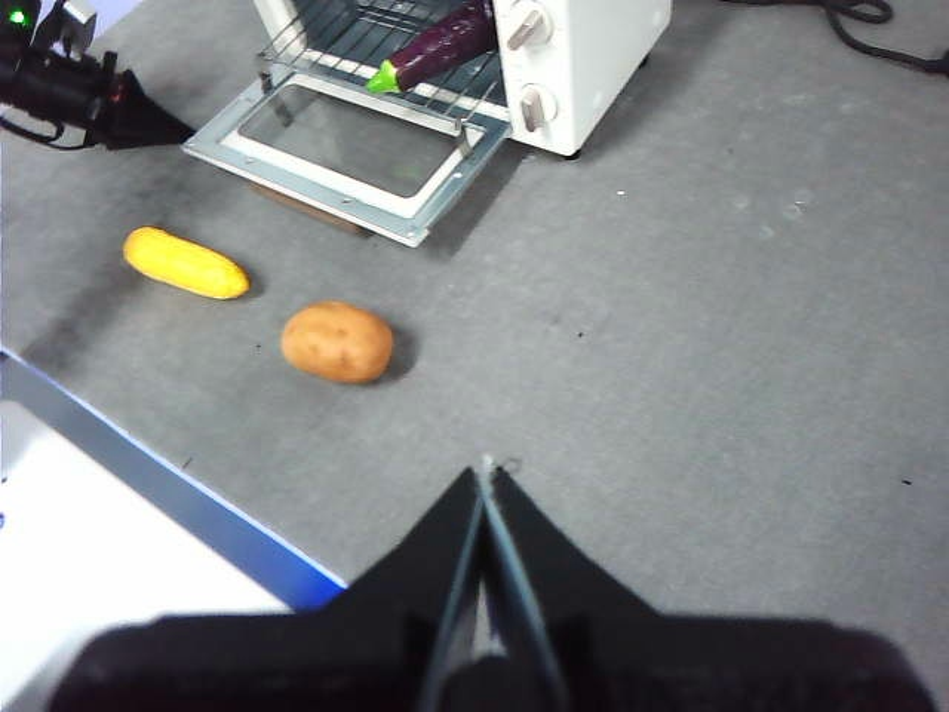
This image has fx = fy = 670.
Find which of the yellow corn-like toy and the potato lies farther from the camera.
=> The yellow corn-like toy is deeper.
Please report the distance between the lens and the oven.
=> The depth is 56 cm.
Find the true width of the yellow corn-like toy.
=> 4 cm, roughly.
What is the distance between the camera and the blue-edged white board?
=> I'd say 53 cm.
